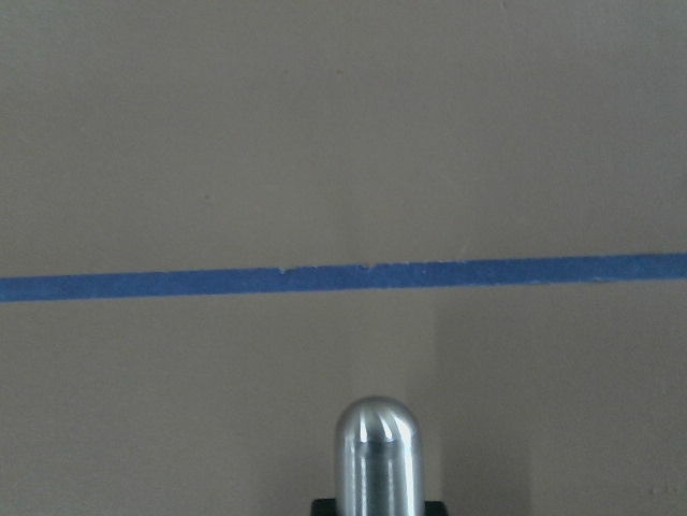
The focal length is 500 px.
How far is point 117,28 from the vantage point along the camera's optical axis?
0.201 m

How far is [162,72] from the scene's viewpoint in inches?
7.85

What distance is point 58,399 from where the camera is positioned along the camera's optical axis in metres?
0.197

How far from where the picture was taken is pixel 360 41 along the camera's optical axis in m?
0.195

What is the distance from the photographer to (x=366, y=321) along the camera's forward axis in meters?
0.191

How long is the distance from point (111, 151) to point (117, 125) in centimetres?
1.1

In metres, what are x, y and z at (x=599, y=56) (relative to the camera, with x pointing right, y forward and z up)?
(0.097, 0.189, 0.077)

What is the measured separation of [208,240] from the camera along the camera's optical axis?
0.642 feet

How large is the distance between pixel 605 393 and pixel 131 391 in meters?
0.180

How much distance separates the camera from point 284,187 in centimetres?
19.4

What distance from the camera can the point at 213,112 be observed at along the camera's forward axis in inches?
7.77

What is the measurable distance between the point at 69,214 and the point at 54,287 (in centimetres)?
3.0

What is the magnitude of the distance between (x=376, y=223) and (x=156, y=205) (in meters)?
0.087

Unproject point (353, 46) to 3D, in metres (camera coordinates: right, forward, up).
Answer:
(0.004, 0.195, 0.083)

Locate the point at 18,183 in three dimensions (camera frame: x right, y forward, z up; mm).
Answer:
(-132, 202, 31)

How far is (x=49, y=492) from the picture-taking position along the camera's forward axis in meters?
0.196

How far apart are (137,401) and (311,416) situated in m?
0.069

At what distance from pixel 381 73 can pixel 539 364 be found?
126 millimetres
